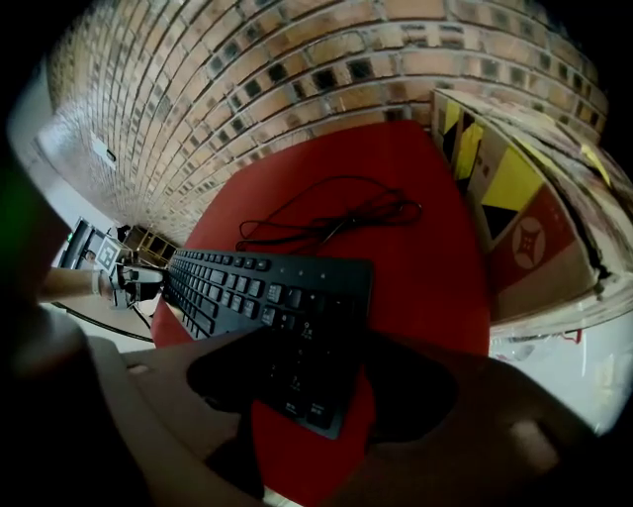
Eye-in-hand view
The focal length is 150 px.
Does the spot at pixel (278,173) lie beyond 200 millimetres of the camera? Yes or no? yes
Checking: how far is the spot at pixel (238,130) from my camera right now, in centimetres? Looks like 35 centimetres.
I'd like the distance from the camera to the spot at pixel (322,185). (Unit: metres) About 0.22 metres from the camera.
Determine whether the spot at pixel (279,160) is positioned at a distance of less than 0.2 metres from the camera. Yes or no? no
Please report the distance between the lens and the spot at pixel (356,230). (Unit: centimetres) Maybe 15 centimetres.
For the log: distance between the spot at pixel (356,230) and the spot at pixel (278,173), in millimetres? Roughly 253 millimetres.
